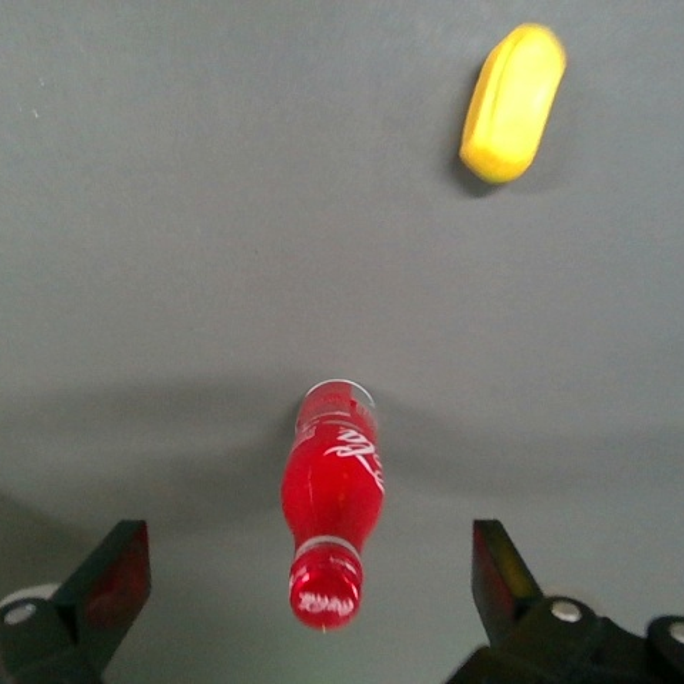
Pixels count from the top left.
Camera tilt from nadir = 14°
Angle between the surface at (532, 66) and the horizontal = 6°
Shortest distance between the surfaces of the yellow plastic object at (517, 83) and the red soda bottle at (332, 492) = 14.4 cm
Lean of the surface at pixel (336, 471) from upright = 27°
